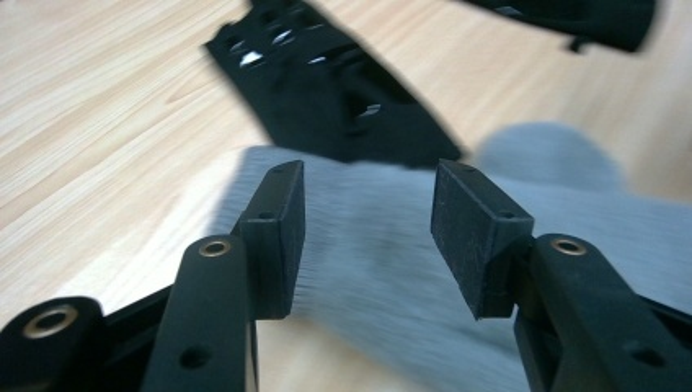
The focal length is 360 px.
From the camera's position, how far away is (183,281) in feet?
0.21

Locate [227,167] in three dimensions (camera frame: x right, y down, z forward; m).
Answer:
(-0.074, -0.018, 0.220)

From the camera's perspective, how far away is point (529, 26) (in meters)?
0.29

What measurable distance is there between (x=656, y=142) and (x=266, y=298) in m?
0.29

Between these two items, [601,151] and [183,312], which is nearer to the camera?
[183,312]

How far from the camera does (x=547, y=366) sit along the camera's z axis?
65 millimetres

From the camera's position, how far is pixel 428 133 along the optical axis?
8.62 inches

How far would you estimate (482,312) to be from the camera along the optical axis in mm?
85

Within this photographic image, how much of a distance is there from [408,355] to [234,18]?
272 millimetres

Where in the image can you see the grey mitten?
(384, 252)

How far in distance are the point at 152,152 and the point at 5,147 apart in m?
0.09

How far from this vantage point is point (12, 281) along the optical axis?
0.19 meters

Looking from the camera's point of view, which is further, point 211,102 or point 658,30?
point 658,30

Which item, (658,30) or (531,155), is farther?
(658,30)

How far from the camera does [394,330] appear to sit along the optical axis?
6.61 inches

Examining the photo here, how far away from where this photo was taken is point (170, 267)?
191 millimetres

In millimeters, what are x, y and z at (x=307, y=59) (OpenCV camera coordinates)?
(-27, -94, 243)

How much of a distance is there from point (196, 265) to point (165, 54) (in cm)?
24.9
